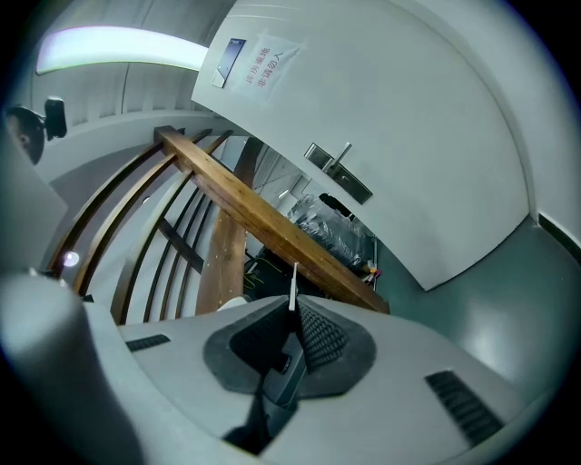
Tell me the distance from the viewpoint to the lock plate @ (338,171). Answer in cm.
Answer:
54.7 centimeters
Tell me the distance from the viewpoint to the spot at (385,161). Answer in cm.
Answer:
45.3 centimeters
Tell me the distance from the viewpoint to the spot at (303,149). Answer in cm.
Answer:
55.3 centimeters
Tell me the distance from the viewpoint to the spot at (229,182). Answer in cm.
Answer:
75.6 centimeters
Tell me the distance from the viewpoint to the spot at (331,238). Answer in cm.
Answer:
127.5 centimeters
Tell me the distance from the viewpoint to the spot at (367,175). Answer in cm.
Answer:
51.4 centimeters
